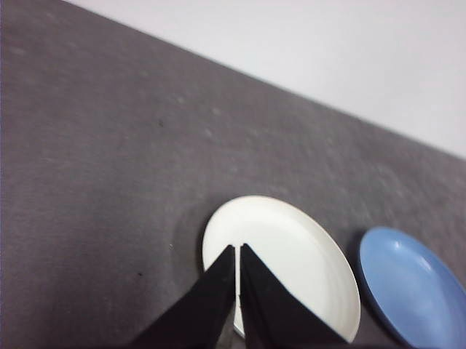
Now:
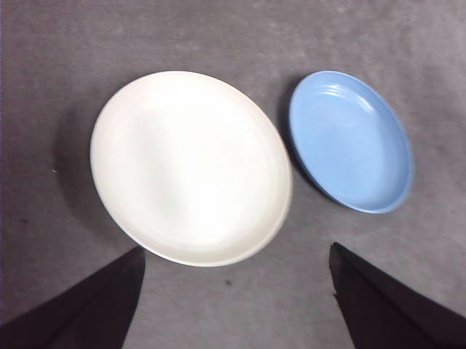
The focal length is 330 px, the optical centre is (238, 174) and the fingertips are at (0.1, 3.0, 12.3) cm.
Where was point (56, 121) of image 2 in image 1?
[180, 212]
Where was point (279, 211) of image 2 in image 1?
[349, 331]
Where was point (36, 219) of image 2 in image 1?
[148, 276]
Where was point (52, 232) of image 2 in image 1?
[156, 289]
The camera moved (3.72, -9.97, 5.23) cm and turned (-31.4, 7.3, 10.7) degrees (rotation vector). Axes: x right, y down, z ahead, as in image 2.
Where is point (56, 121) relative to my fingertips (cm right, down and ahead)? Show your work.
Match in image 1: (180, 212)
Lens distortion: small
With the camera's turn undone = (180, 212) rotated by (31.4, -7.3, -10.7) degrees = (118, 37)
Shift in y = 37 - 121 = -84 px
Pixels from centre = 37 - 174 = -137 px
Depth = (focal length * move down - pixels from centre * move ahead) / shift = (330 * (-9.97) - (-137) * 5.23) / (-84) = (-3290.1 - (-716.51)) / (-84) = -2573.59 / (-84) = 30.6 cm
Right of the camera = (x - centre x) * depth / focal length = (56 - 238) * 30.6 / 330 = -16.9 cm
Down from the camera = (y - centre y) * depth / focal length = (121 - 174) * 30.6 / 330 = -4.9 cm
From the fingertips = (right, down, depth) - fingertips = (-16.9, -4.9, 30.6) - (0.1, 3.0, 12.3) = (-17.0, -7.9, 18.3) cm
If I closed now, would that point be between the fingertips? no
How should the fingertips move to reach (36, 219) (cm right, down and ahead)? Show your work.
Match in image 1: (148, 276)
Lens distortion: small
With the camera's turn undone = (148, 276) rotated by (31.4, -7.3, -10.7) degrees = (107, 111)
Shift in y = 111 - 219 = -108 px
Pixels from centre = 111 - 174 = -63 px
Depth = (focal length * move down - pixels from centre * move ahead) / shift = (330 * (-9.97) - (-63) * 5.23) / (-108) = (-3290.1 - (-329.49)) / (-108) = -2960.61 / (-108) = 27.4 cm
Right of the camera: about -16.6 cm
Down from the camera: about 3.7 cm
From the fingertips = (right, down, depth) - fingertips = (-16.6, 3.7, 27.4) - (0.1, 3.0, 12.3) = (-16.7, 0.7, 15.1) cm
If I closed now, would that point be between the fingertips? no
